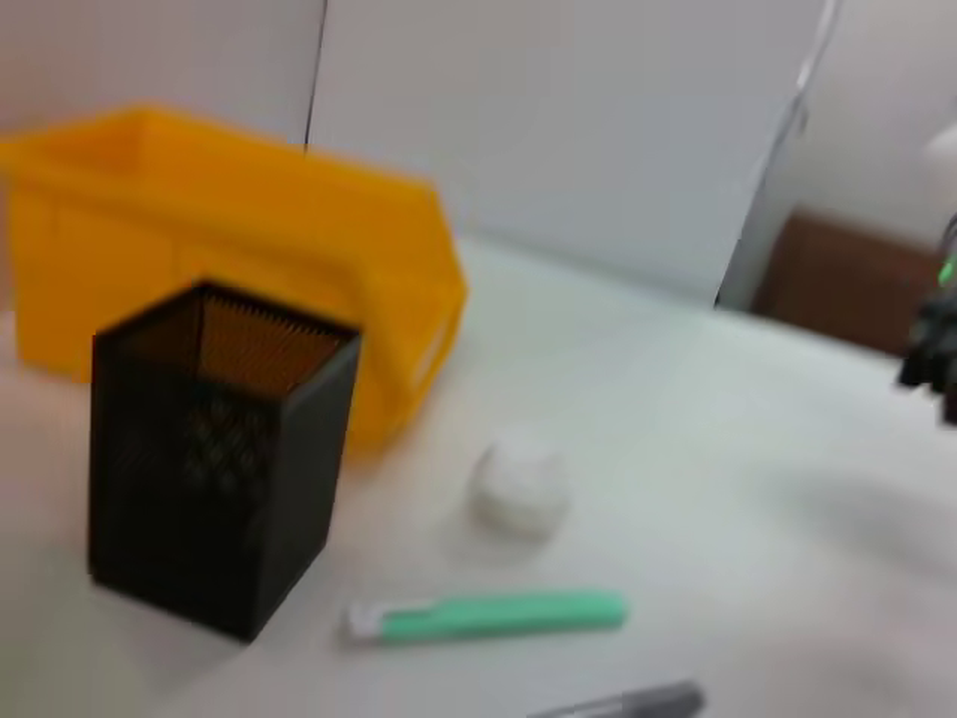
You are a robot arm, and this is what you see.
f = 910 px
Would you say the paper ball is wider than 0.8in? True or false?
True
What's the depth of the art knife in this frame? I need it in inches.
14.7
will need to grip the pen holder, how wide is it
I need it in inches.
3.8
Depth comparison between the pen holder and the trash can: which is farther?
trash can
